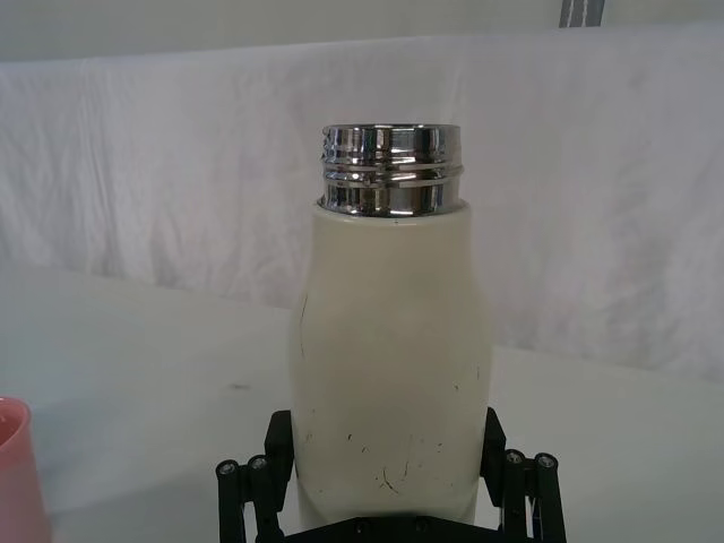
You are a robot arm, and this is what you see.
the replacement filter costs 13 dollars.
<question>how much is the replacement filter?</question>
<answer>the replacement filter costs 13 dollars.</answer>
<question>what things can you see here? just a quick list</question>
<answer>cream bottle, pink cup, black gripper, white cloth</answer>
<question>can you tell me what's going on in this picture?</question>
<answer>a black gripper is around a scuffed cream bottle with a shiny metal neck, with part of a pink cup at the left and a white cloth behind.</answer>
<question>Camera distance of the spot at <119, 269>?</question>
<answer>approximately 726 millimeters</answer>
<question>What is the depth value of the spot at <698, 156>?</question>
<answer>approximately 405 millimeters</answer>
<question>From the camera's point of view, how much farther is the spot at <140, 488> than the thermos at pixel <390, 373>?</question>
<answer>approximately 168 millimeters</answer>
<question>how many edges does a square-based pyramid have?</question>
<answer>a square-based pyramid has eight edges.</answer>
